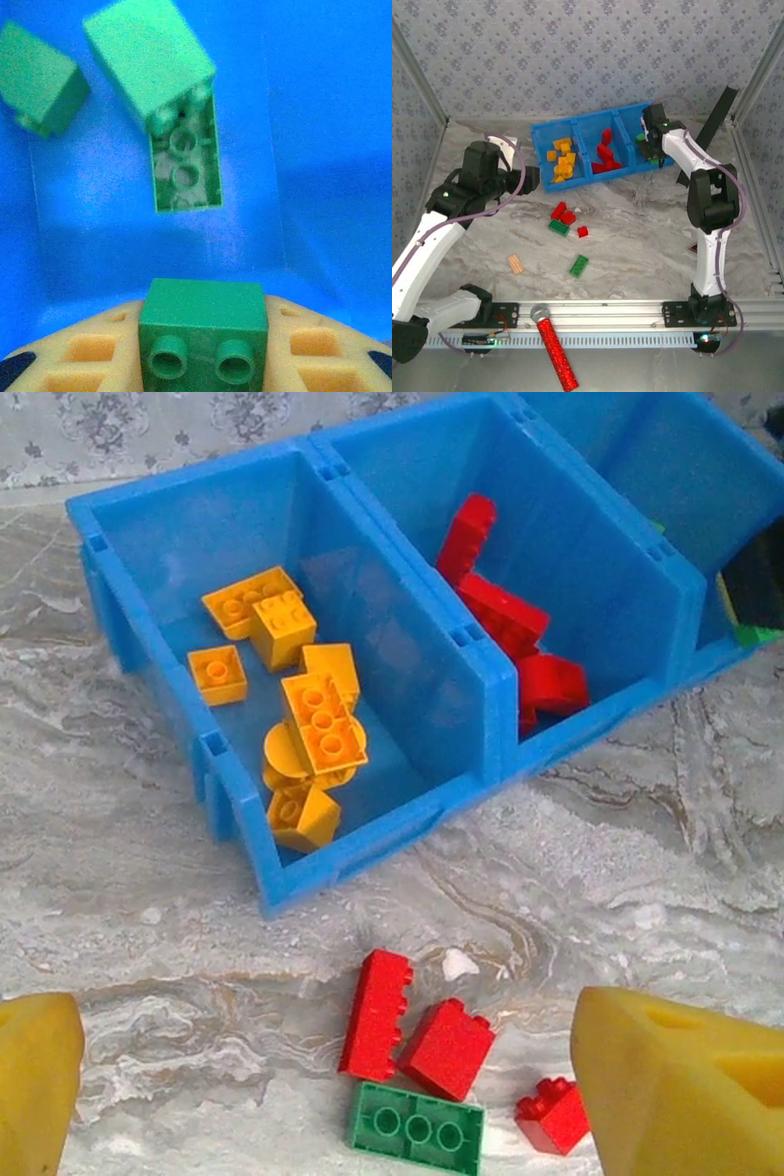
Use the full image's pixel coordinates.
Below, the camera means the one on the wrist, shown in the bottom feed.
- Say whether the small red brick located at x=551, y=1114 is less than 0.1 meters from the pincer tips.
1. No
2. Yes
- 1
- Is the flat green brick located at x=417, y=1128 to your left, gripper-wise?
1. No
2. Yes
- 1
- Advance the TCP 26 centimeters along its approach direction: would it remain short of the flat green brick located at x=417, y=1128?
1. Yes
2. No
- 2
